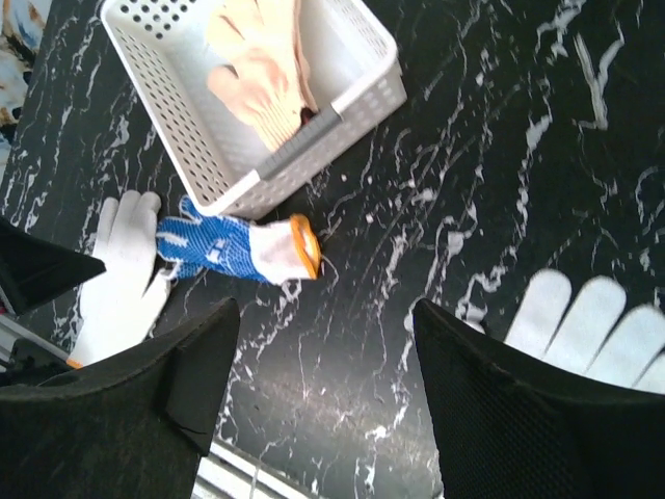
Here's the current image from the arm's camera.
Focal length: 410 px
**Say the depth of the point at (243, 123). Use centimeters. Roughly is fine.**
Roughly 44 centimeters

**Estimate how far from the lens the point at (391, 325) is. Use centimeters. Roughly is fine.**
Roughly 36 centimeters

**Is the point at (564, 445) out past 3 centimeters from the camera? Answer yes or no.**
Yes

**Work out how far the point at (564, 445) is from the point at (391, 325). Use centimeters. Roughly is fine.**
Roughly 31 centimeters

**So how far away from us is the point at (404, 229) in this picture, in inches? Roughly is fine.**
Roughly 14 inches

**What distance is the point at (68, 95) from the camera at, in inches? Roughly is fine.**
Roughly 23 inches

